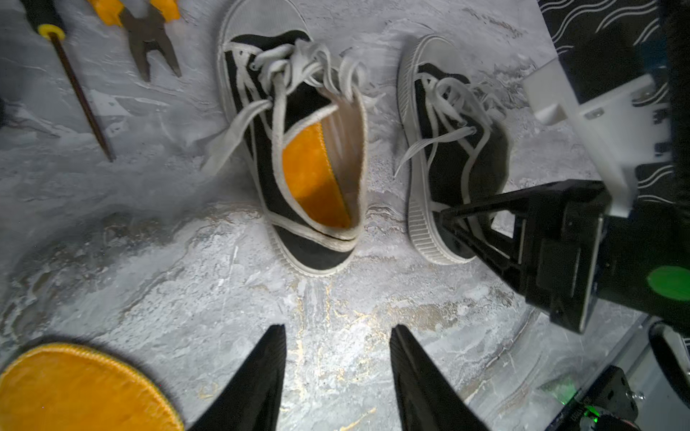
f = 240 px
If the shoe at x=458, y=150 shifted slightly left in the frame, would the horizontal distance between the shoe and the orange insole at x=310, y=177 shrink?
Yes
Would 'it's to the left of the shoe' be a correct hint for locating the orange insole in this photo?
Yes
